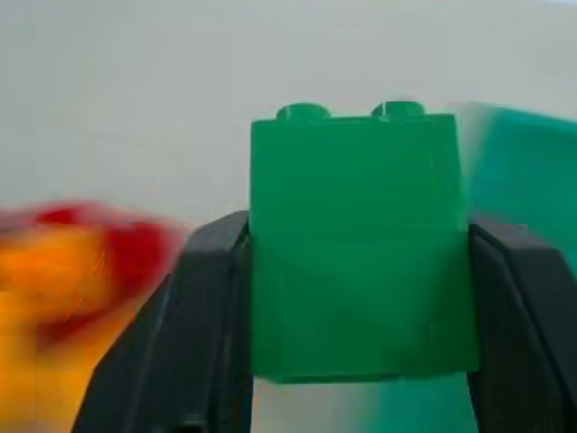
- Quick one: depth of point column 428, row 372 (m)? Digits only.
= 0.084
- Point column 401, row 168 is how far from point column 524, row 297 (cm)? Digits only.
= 3.1
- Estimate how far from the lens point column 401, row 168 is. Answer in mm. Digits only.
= 91
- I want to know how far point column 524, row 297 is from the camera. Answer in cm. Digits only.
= 6.6
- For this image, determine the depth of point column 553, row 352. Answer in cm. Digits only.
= 6.0
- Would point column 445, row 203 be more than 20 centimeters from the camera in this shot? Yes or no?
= No
